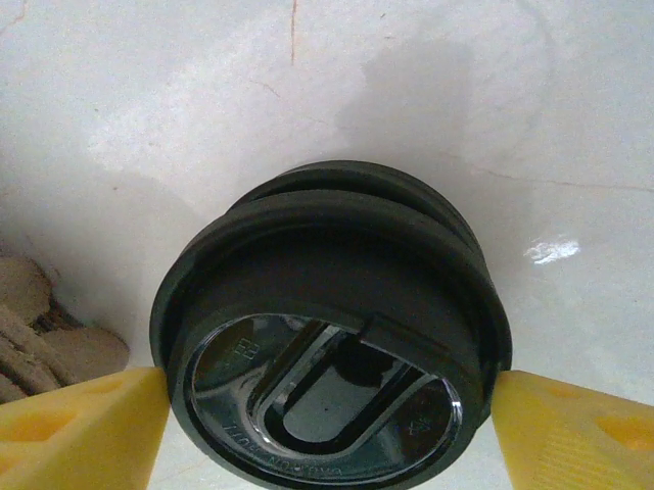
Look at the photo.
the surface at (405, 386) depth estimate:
81 millimetres
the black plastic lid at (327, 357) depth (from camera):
80 millimetres
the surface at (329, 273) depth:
73 millimetres
